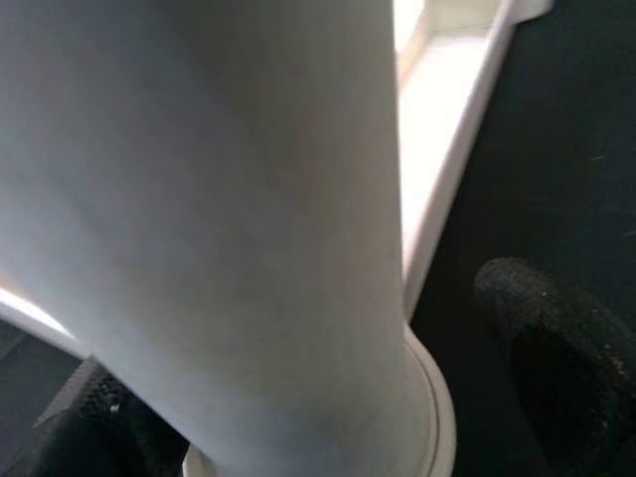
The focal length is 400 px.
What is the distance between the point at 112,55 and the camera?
3.5 centimetres

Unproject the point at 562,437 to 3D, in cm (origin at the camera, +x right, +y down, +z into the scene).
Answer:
(4.1, 3.5, 6.9)

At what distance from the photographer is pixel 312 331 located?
5.7 cm

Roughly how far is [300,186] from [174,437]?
2.02 inches

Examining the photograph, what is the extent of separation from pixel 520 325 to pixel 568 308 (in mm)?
12

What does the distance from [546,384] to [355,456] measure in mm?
37

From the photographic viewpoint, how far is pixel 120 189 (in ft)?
0.14

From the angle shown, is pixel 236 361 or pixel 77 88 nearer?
pixel 77 88

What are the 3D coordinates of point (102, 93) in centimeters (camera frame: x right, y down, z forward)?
(-2.0, -1.3, 3.7)

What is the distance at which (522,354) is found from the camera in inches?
3.14

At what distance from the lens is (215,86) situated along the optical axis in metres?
0.04

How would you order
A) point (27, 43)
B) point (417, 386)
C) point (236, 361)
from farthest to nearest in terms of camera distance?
point (417, 386) > point (236, 361) > point (27, 43)

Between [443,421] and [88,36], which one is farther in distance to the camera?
[443,421]

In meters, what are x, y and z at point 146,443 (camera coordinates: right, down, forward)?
(-0.028, 0.034, 0.066)

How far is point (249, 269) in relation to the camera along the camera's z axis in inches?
1.95

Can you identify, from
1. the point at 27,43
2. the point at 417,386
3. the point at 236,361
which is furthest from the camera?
the point at 417,386

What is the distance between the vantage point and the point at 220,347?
0.06 meters

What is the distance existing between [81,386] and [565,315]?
0.08m

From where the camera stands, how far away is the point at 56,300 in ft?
0.17

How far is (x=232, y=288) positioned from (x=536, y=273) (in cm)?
6.2

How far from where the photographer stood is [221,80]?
38 millimetres

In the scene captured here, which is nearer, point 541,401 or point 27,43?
point 27,43
